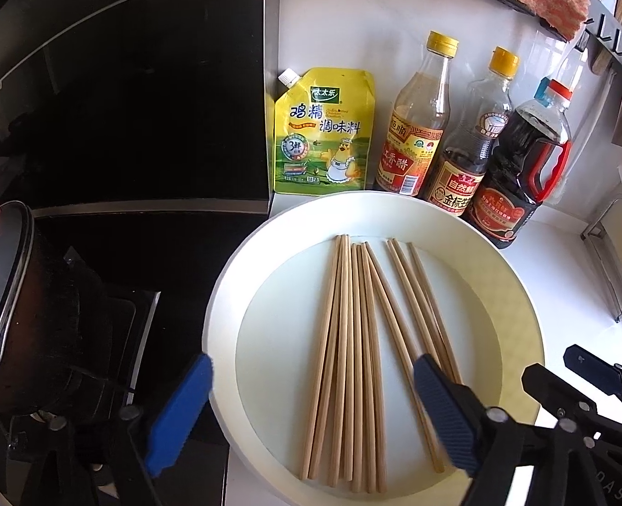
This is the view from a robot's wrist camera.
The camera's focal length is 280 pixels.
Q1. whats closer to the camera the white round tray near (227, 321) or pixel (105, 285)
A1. the white round tray near (227, 321)

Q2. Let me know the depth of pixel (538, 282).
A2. 31.9 centimetres

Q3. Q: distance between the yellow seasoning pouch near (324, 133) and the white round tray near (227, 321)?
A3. 25.3 centimetres

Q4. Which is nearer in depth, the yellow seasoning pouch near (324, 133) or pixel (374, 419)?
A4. pixel (374, 419)

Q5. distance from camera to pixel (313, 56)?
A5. 27.5 centimetres

